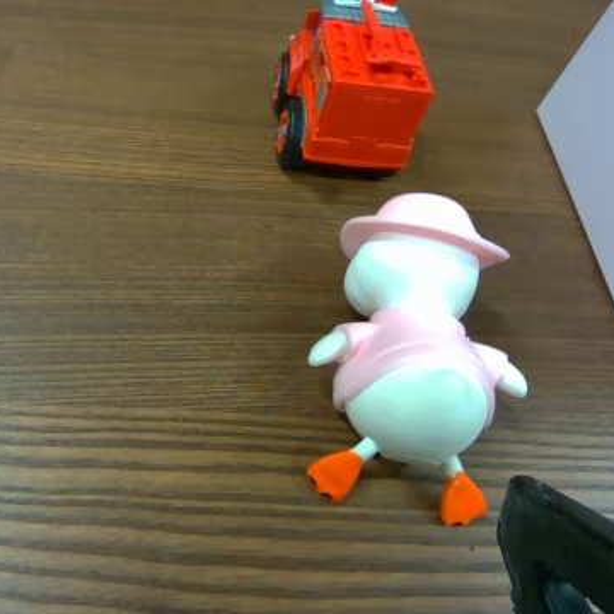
How much left-right adjustment before the fingers are lined up with the duck (inches)? Roughly is fine. Reply in plain English. Answer: Roughly 2 inches right for the duck.
Tell me the along-axis distance from the gripper's tips to the duck. Answer in inches. Roughly is fine. Reply in plain English. Answer: About 3 inches along the axis.
